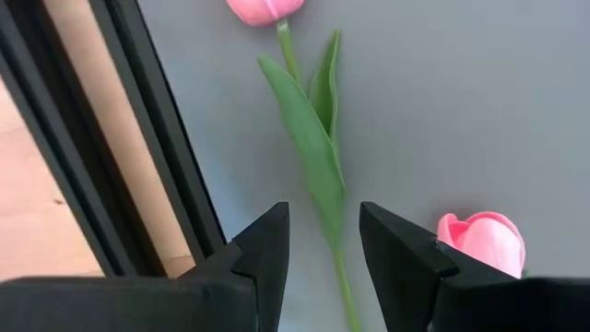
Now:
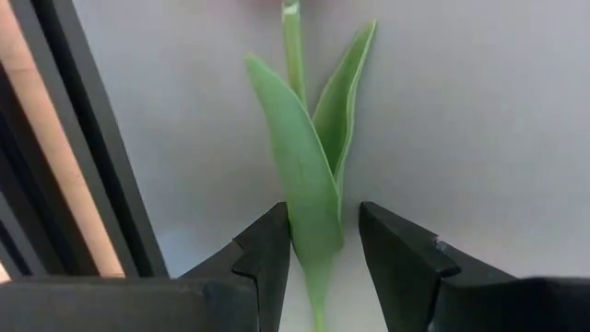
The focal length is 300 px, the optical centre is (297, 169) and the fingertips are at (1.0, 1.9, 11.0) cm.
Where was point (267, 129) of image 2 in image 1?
[279, 110]
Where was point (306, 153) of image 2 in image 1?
[306, 124]
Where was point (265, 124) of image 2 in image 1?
[277, 107]
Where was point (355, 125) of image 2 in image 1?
[336, 102]
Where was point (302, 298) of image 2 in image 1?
[322, 251]
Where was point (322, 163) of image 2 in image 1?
[319, 129]
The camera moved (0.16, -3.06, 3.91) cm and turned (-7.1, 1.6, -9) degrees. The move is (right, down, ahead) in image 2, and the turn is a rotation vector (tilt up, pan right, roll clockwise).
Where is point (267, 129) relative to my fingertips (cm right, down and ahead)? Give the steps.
Same point in image 1: (279, 110)
Lens distortion: small
Corrected for the turn = (279, 110) rotated by (7.1, -1.6, 9) degrees = (283, 67)
Disparity in y = 67 - 129 = -62 px
Pixels from centre = 67 - 169 = -102 px
Depth = (focal length * move down - pixels from centre * move ahead) / disparity = (300 * (-3.06) - (-102) * 3.91) / (-62) = (-918 - (-398.82)) / (-62) = -519.18 / (-62) = 8.4 cm
Right of the camera = (x - centre x) * depth / focal length = (267 - 297) * 8.4 / 300 = -0.8 cm
Down from the camera = (y - centre y) * depth / focal length = (129 - 169) * 8.4 / 300 = -1.1 cm
Offset = (right, down, depth) - fingertips = (-0.8, -1.1, 8.4) - (1.0, 1.9, 11.0) = (-1.8, -3.0, -2.6) cm
Between the fingers? no
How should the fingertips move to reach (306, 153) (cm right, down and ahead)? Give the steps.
Same point in image 1: (306, 124)
Lens distortion: small
Corrected for the turn = (306, 124) rotated by (7.1, -1.6, 9) degrees = (308, 87)
Disparity in y = 87 - 153 = -66 px
Pixels from centre = 87 - 169 = -82 px
Depth = (focal length * move down - pixels from centre * move ahead) / disparity = (300 * (-3.06) - (-82) * 3.91) / (-66) = (-918 - (-320.62)) / (-66) = -597.38 / (-66) = 9.1 cm
Right of the camera = (x - centre x) * depth / focal length = (306 - 297) * 9.1 / 300 = 0.3 cm
Down from the camera = (y - centre y) * depth / focal length = (153 - 169) * 9.1 / 300 = -0.5 cm
Offset = (right, down, depth) - fingertips = (0.3, -0.5, 9.1) - (1.0, 1.9, 11.0) = (-0.7, -2.4, -1.9) cm
Between the fingers? no
